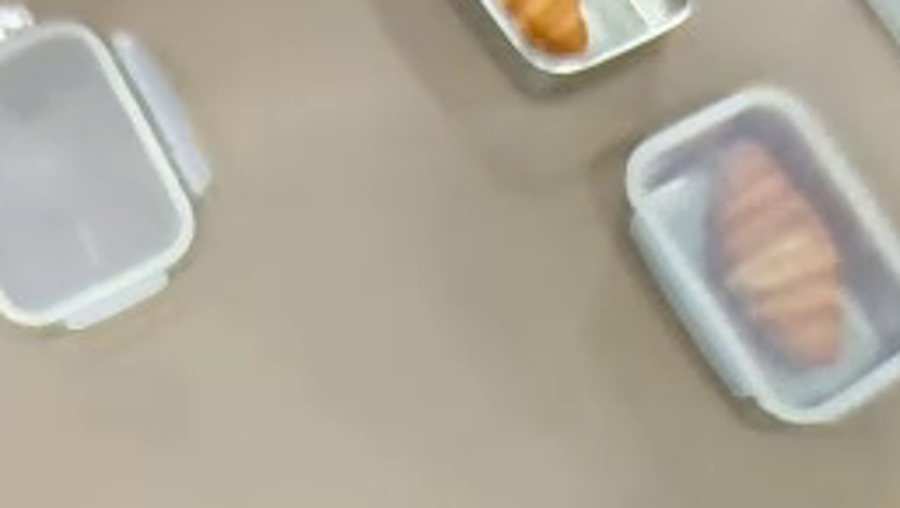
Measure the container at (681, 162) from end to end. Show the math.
True size ≈ 19.7 cm
Opposite edges: (684, 119), (870, 399)
Size in the image = sqrt((870 - 684)^2 + (399 - 119)^2) = 336 px
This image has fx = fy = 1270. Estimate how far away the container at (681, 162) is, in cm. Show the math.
Distance = focal length * true size / size in the image = 1270 * 19.7 / 336 = 74.5 cm
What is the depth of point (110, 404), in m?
0.717
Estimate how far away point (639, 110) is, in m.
0.789
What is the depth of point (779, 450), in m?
0.733
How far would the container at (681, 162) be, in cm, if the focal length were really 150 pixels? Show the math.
Distance = focal length * true size / size in the image = 150 * 19.7 / 336 = 8.8 cm
